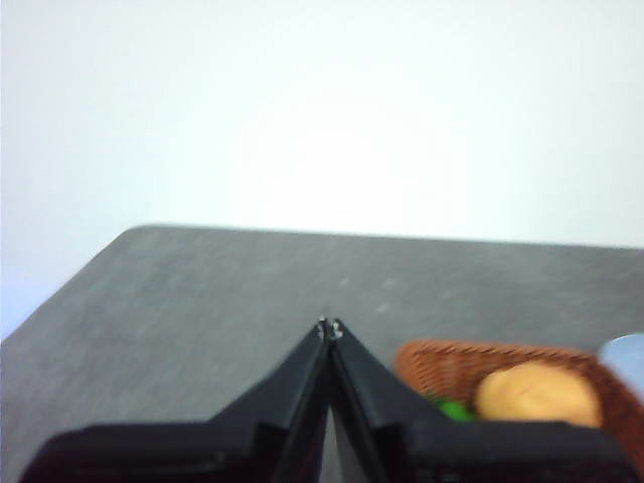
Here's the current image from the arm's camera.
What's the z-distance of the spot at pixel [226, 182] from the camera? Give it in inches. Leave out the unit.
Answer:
30.6
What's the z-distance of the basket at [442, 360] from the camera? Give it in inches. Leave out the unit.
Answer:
16.7
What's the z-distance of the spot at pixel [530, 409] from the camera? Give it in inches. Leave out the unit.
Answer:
13.9
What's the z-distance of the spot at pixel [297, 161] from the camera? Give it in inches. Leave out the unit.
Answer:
30.1
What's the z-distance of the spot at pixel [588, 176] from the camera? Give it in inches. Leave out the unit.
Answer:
31.1
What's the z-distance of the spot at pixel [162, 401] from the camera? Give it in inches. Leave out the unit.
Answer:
16.5
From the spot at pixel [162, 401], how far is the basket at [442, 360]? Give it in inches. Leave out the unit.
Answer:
10.2
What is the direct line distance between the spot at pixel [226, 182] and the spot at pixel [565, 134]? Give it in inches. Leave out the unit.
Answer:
22.4
